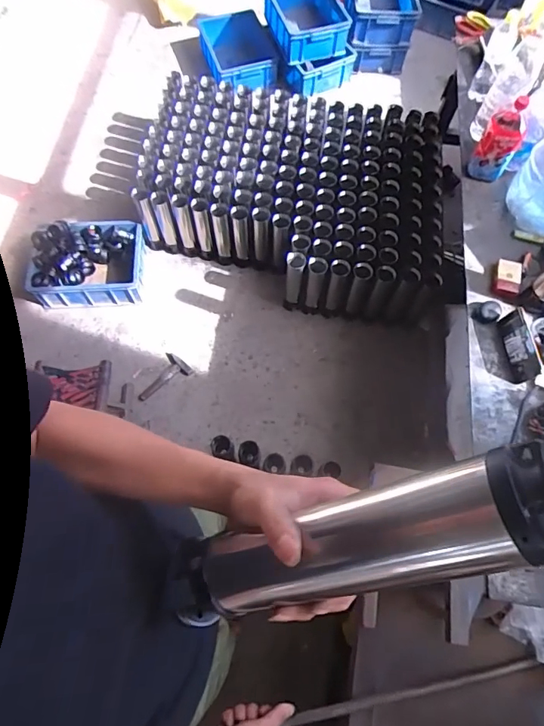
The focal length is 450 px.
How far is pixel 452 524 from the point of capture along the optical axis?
0.259 meters

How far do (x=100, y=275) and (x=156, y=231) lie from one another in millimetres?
306

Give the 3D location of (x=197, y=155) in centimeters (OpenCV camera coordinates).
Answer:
(-28.7, -79.9, 173.8)

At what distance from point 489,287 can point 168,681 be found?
1084mm

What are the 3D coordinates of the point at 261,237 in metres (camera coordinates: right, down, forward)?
(-0.039, -0.482, 1.728)

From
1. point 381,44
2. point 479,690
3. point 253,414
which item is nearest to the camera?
point 479,690

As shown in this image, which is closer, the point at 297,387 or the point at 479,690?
the point at 479,690

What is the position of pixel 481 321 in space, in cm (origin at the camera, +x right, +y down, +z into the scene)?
(51.4, -10.3, 110.5)

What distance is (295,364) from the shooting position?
1.749 metres

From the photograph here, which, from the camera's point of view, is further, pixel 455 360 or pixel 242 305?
pixel 242 305

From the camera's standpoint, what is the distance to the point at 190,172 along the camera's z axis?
67.20 inches

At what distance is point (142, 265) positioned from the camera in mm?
1838

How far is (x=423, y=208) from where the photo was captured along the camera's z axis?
5.539ft

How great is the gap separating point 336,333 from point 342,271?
0.295m

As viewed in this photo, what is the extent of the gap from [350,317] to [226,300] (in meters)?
0.512

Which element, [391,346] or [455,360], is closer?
[455,360]

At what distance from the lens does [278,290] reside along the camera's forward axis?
1.854m

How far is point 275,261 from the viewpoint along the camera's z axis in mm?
1825

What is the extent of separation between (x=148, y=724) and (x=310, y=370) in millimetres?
1372

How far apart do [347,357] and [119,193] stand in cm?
130.7

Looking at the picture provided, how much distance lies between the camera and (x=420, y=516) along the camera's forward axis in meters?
0.271

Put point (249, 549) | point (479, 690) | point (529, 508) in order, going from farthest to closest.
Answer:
point (479, 690) → point (249, 549) → point (529, 508)

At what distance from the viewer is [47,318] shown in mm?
1850
